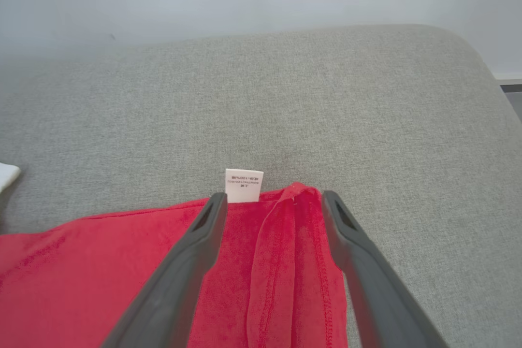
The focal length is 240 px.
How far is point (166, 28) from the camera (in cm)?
39.3
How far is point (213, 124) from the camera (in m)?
0.215
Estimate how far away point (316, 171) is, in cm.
20.2
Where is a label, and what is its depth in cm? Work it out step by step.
Pixel: (244, 184)
Endpoints: (225, 185), (260, 187)
Size in pixels = sqrt((260 - 225)^2 + (187 - 185)^2) = 35 px
Actual size ≈ 2.6 cm
Depth = focal length * actual size / size in pixels = 240 * 2.6 / 35 = 17.8 cm
